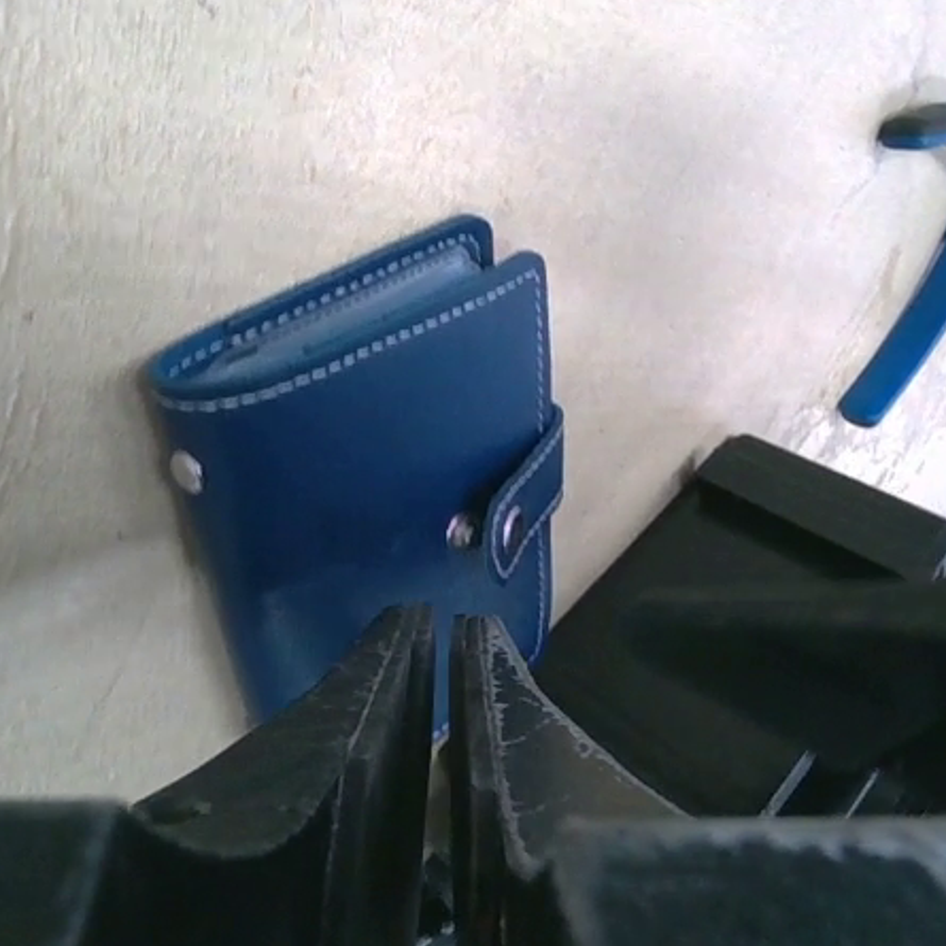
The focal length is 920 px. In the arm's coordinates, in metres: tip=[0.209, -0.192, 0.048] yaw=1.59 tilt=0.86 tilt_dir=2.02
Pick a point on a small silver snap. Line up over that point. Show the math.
Small silver snap: at (186, 468)
Going straight down, the gripper lands at: (345, 562)
Gap right in the image ≈ -0.023 m
Gap up in the image ≈ 0.026 m
Image right, in the arm's axes = (cos(yaw), sin(yaw)) = (cos(1.59), sin(1.59)) = (-0.019, 1.000)
Image up, in the arm's axes = (-sin(yaw), cos(yaw)) = (-1.000, -0.019)
Move = gap right × image right + gap up × image up = -0.023 × (-0.019, 1.000) + 0.026 × (-1.000, -0.019) = (-0.026, -0.023) m
Goal = tip + move = (0.209, -0.192) + (-0.026, -0.023) = (0.183, -0.215) m
Distance to move = √((-0.026)² + (-0.023)²) = 0.035 m
Lined up before the move (within 0.02 m)? 0.035 ≥ 0.02, so no
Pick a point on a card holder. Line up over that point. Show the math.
Card holder: at (360, 415)
Going straight down, the gripper lands at: (345, 562)
Gap right in the image ≈ 0.005 m
Gap up in the image ≈ 0.028 m
Image right, in the arm's axes = (cos(yaw), sin(yaw)) = (cos(1.59), sin(1.59)) = (-0.019, 1.000)
Image up, in the arm's axes = (-sin(yaw), cos(yaw)) = (-1.000, -0.019)
Move = gap right × image right + gap up × image up = 0.005 × (-0.019, 1.000) + 0.028 × (-1.000, -0.019) = (-0.028, 0.004) m
Goal = tip + move = (0.209, -0.192) + (-0.028, 0.004) = (0.181, -0.188) m
Distance to move = √((-0.028)² + 0.004²) = 0.028 m
Lined up before the move (within 0.02 m)? 0.028 ≥ 0.02, so no
